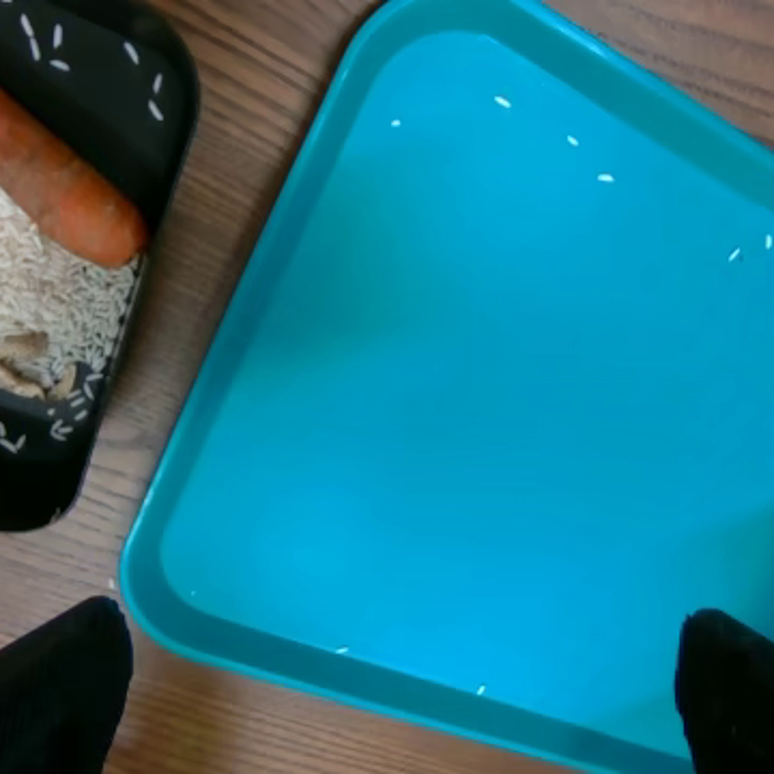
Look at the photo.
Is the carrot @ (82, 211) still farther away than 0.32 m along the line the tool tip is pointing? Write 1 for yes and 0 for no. 0
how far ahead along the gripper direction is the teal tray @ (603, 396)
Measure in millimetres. Along where the gripper points, the separation between its tips and the teal tray @ (603, 396) is 211 mm.
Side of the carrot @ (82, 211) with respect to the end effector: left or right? To grasp the carrot @ (82, 211), the jaws have to slide left.
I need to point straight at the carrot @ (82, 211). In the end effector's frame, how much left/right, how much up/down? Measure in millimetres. To center the carrot @ (82, 211) on the tool axis, the gripper moves 105 mm to the left and 24 mm up.
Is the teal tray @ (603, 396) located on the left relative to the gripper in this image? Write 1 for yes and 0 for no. 0
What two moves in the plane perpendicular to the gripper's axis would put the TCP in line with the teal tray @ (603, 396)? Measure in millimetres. The sideways and vertical offset from the gripper's axis to the teal tray @ (603, 396) is 89 mm to the right and 69 mm down.
